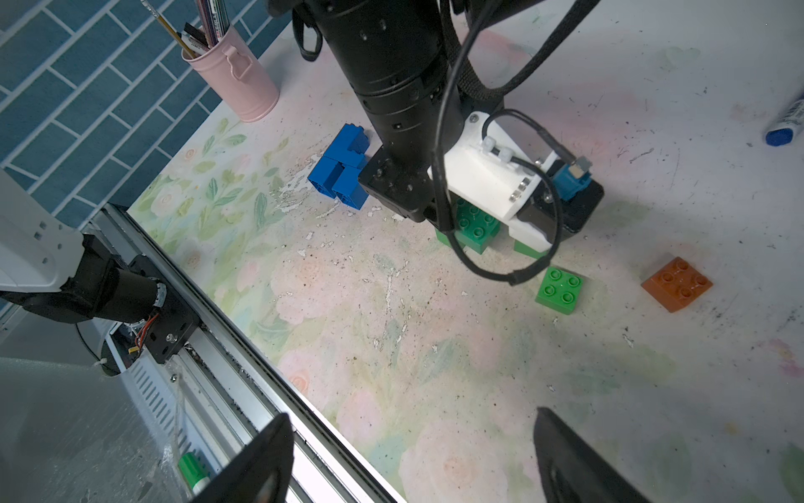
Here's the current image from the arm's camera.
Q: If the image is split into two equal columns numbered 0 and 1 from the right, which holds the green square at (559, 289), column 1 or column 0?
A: column 0
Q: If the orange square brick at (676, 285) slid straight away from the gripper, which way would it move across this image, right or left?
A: right
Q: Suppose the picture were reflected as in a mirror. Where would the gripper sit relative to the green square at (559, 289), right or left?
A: right
